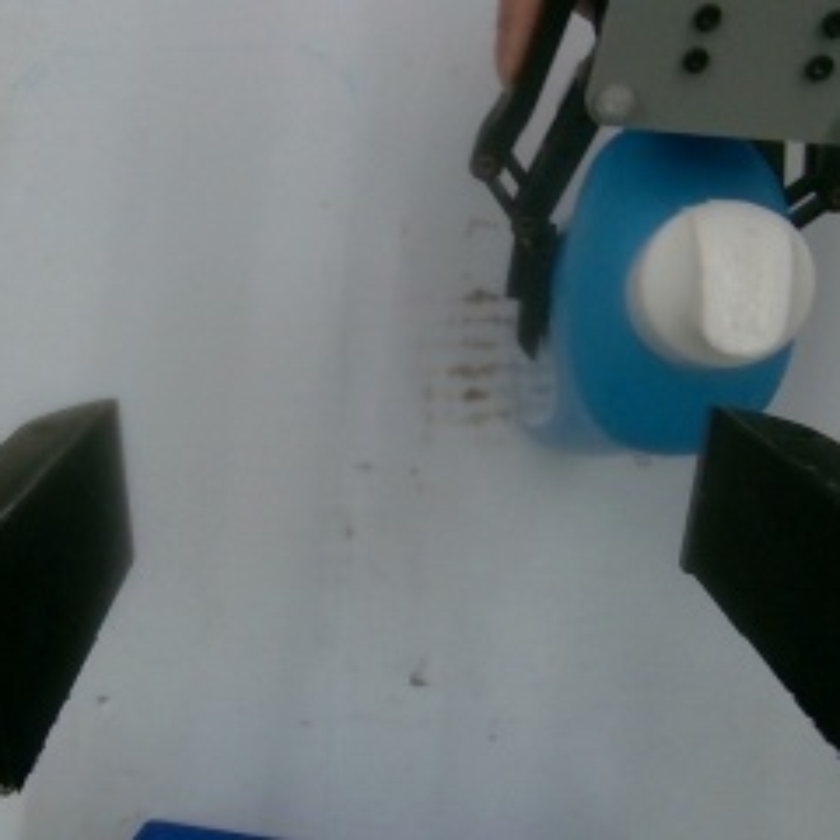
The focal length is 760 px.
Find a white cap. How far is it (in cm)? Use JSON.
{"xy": [722, 285], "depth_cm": 15.1}
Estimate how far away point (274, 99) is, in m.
0.364
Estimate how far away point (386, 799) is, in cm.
35.6
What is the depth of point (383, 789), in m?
0.356
